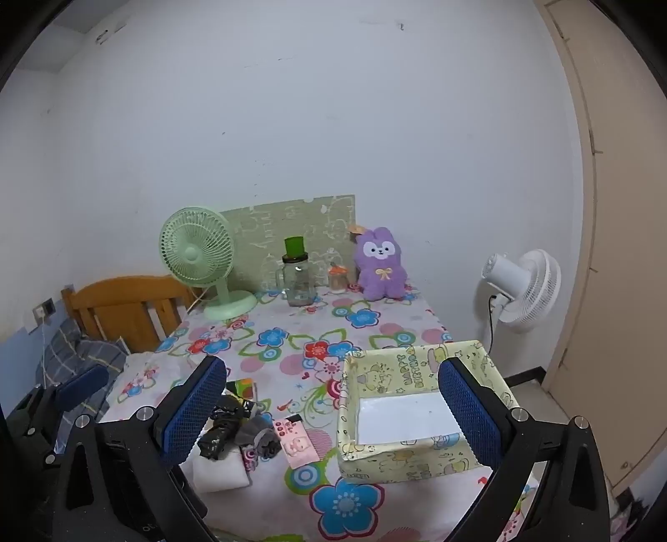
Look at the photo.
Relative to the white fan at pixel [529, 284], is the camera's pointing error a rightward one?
no
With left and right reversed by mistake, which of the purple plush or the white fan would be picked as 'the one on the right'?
the purple plush
